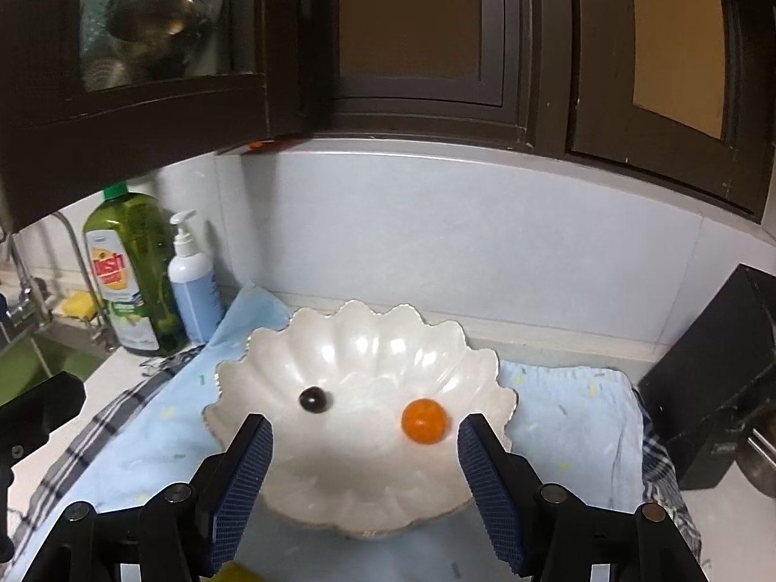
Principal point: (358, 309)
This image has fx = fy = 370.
Compute the position of the dark berry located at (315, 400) relative to the camera in meters. Axis convention: x right, y down, z forward.
Answer: (-0.051, 0.082, 0.368)
